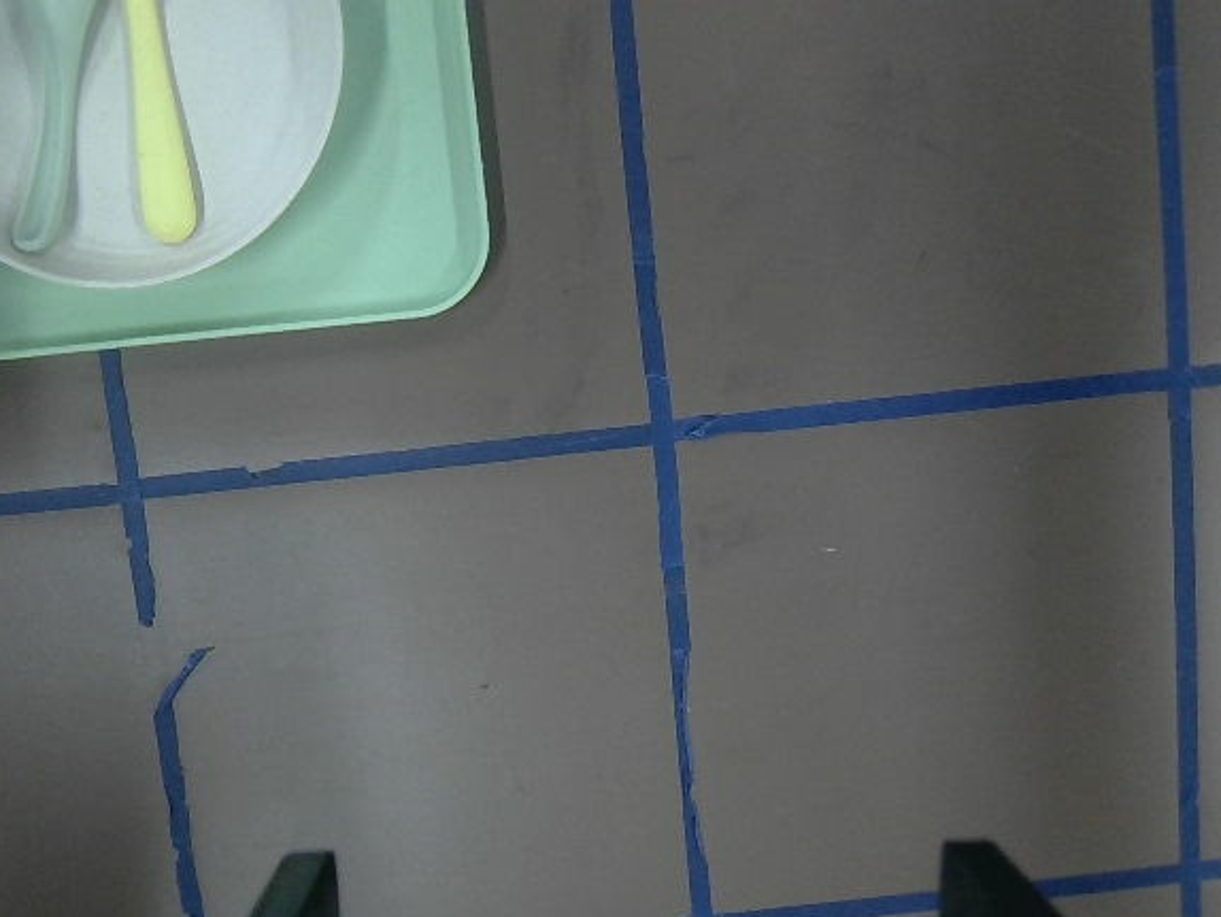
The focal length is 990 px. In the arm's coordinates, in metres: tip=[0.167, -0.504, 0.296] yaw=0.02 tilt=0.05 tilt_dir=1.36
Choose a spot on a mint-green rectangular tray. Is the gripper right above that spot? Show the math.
Mint-green rectangular tray: pixel (381, 239)
Going straight down, the gripper lands at: (583, 606)
Error right in the image ≈ -0.086 m
Error up in the image ≈ 0.168 m
Image right, in the arm's axes = (cos(yaw), sin(yaw)) = (cos(0.02), sin(0.02)) = (1.000, 0.020)
Image up, in the arm's axes = (-sin(yaw), cos(yaw)) = (-0.020, 1.000)
Move = error right × image right + error up × image up = -0.086 × (1.000, 0.020) + 0.168 × (-0.020, 1.000) = (-0.089, 0.166) m
New position = tip + move = (0.167, -0.504) + (-0.089, 0.166) = (0.078, -0.338) m
Distance to move = √((-0.089)² + 0.166²) = 0.188 m
Lined up (within 0.02 m)? 0.188 ≥ 0.02, so no
